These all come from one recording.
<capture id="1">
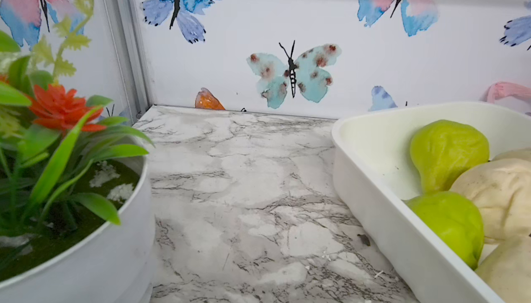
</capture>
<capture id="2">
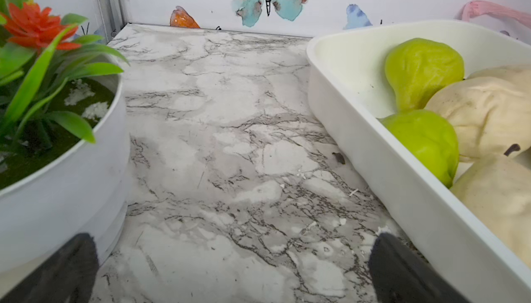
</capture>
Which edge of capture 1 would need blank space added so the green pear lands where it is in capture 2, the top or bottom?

Bottom.

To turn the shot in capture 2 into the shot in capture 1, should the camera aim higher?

Yes.

